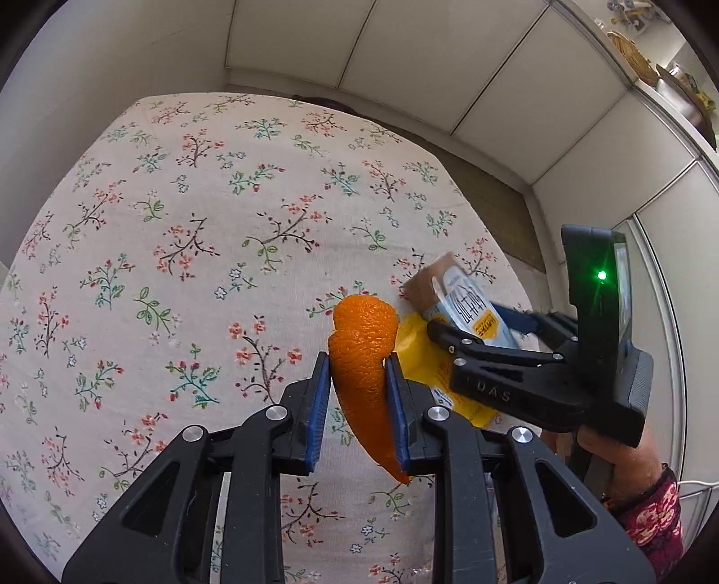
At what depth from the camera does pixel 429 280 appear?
0.21m

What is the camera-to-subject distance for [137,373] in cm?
14.0

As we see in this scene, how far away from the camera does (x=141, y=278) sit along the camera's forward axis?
0.16 metres

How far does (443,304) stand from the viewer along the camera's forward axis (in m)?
0.20

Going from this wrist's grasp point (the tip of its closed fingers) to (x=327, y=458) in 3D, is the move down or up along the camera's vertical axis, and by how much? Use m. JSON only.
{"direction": "down", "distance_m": 0.078}

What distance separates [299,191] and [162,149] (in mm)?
164

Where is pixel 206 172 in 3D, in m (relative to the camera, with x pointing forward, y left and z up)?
(0.209, 0.140, 0.112)

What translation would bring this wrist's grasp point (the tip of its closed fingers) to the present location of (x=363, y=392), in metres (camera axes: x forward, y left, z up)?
(-0.027, -0.002, -0.004)

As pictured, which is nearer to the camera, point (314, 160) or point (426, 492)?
point (426, 492)

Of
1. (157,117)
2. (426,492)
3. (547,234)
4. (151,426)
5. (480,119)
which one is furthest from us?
(547,234)

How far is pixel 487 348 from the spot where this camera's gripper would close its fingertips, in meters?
0.09

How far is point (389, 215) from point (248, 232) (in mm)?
135

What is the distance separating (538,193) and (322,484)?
1.12m

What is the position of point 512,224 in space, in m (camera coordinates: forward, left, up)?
(0.836, -0.533, 0.243)

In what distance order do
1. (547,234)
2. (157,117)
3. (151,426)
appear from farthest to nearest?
(547,234), (157,117), (151,426)

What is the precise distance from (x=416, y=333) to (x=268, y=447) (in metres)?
0.17

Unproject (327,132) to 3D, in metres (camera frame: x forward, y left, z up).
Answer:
(0.283, 0.037, 0.188)

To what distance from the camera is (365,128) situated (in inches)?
12.31

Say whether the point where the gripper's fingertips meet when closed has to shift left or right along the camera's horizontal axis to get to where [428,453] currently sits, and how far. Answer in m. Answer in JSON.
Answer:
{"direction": "right", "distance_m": 0.018}

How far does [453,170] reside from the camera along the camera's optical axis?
32.60 inches

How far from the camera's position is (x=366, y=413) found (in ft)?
0.34

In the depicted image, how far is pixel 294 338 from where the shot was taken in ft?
0.63

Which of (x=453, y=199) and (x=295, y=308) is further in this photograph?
(x=453, y=199)

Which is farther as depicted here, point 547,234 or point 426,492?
point 547,234

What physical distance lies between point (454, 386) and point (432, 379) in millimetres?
63

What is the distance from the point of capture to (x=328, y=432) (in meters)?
0.17

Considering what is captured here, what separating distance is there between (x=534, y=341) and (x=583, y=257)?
0.22m
